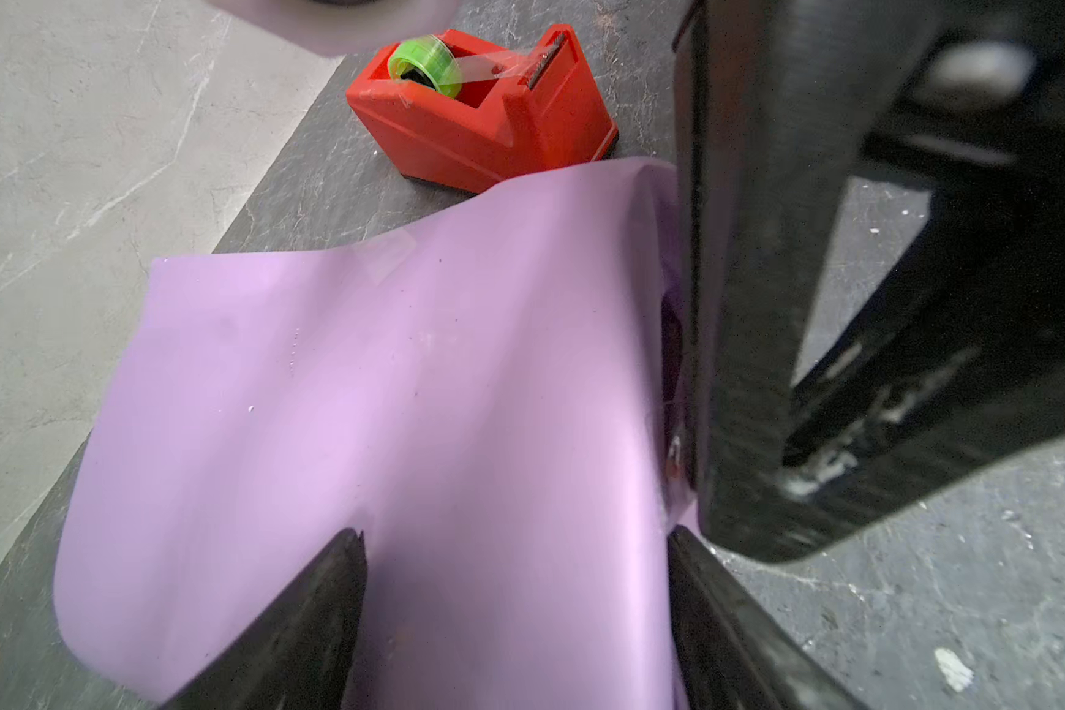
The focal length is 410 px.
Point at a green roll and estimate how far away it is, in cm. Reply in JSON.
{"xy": [422, 55], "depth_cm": 22.0}
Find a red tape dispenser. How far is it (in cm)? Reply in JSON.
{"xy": [474, 114], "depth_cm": 21.1}
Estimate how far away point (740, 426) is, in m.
0.059
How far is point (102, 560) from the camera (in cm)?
13.8
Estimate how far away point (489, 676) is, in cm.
7.2
